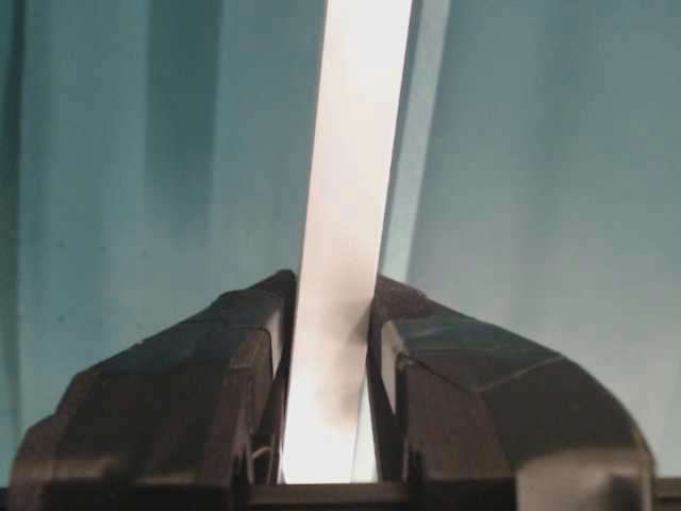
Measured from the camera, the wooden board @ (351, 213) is 13 cm away.
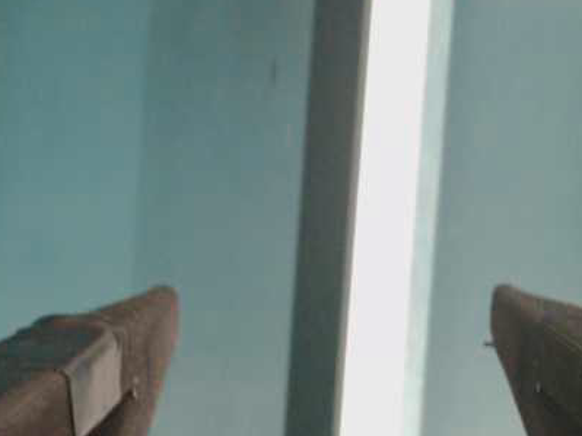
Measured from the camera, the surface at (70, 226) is 29 cm away.
